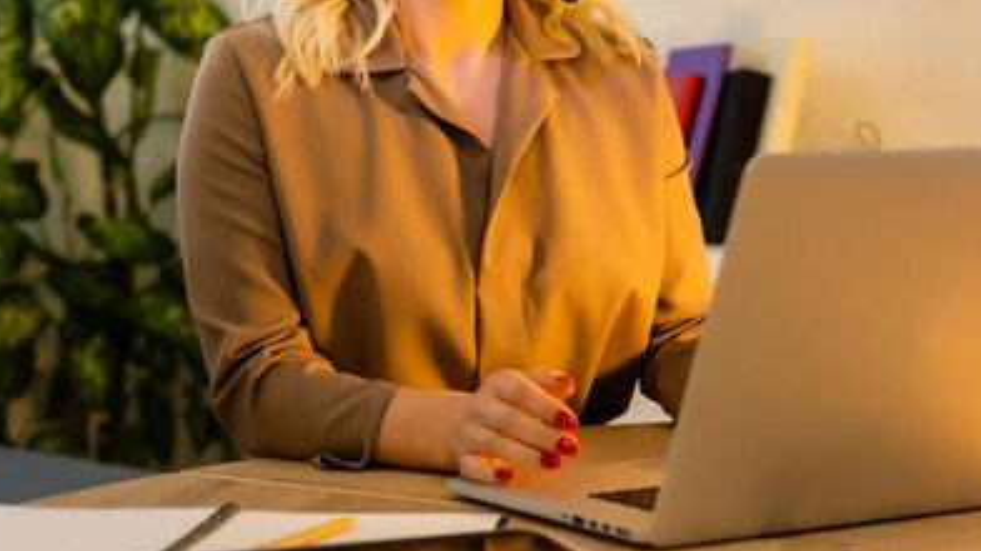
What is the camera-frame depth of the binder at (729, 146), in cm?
333.8
